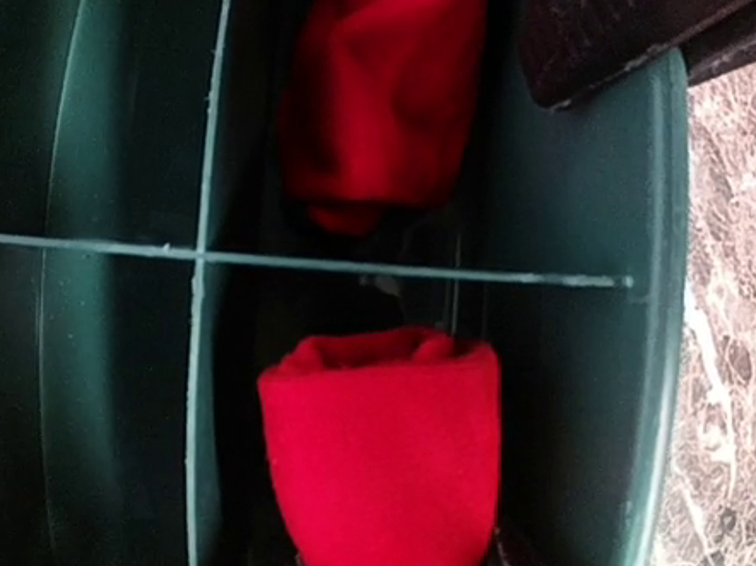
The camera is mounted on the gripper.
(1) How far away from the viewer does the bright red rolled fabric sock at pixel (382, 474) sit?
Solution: Roughly 2.7 inches.
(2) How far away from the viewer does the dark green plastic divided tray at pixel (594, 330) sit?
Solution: Roughly 3.2 inches.
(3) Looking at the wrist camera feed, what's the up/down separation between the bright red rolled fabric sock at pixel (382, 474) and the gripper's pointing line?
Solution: Up by 1.1 inches.
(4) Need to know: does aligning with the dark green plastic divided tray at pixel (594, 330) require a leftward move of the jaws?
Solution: No.
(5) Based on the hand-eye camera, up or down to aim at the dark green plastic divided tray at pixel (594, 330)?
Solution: Up.
